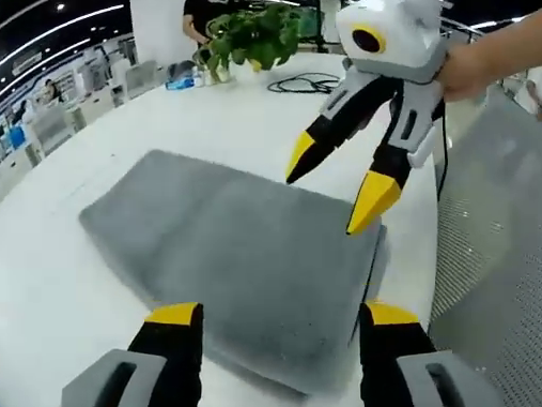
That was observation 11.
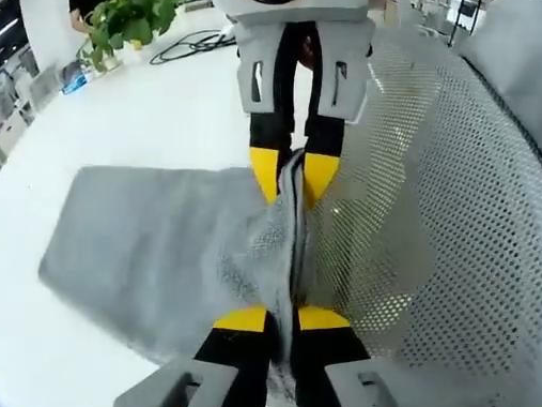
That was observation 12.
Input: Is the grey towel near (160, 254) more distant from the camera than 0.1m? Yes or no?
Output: yes
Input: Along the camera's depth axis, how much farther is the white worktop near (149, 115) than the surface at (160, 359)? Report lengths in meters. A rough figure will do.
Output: 0.20
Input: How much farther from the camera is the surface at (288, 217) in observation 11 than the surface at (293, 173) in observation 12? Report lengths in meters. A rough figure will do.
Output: 0.08
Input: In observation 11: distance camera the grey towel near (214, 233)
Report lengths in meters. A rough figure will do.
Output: 0.22
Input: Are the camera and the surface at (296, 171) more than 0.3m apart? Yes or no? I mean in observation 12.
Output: no
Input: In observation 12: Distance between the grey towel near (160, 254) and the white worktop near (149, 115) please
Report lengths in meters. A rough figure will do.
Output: 0.27
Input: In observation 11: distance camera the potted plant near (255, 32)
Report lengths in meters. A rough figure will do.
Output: 0.55
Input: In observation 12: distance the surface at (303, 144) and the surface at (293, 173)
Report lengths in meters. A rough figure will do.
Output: 0.15
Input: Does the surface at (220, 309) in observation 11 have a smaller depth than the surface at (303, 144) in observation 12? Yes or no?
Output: yes
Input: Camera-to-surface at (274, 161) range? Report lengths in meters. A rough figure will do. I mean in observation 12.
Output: 0.14
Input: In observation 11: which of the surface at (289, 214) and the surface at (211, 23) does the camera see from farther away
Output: surface at (211, 23)
